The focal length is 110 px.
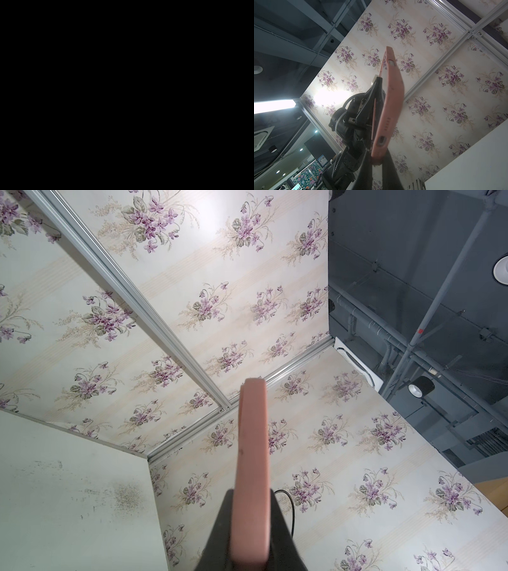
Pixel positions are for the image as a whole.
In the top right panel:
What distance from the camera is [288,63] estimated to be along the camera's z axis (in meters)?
2.174

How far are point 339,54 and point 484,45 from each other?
81.6 cm

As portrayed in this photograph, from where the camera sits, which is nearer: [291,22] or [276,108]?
[276,108]

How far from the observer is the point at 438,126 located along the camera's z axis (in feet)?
2.113

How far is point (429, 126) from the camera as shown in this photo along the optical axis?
2.143 feet

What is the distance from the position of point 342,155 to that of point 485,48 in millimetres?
788

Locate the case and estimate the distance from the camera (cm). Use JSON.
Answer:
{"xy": [392, 101], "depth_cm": 6.8}

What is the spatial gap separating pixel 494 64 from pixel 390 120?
781mm

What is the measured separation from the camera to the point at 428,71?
23.60 inches

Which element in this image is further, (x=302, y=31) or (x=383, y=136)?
(x=302, y=31)

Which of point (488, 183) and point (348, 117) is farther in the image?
point (488, 183)

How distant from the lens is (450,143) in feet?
2.081

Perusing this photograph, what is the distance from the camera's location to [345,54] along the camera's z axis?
0.711m

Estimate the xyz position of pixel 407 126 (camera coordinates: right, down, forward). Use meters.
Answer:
(0.166, 0.183, 0.676)

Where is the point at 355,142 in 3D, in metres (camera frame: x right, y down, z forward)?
(-0.066, 0.114, 0.273)

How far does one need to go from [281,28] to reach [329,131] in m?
2.338

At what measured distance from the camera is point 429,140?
2.152 ft

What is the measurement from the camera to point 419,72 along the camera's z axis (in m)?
0.645
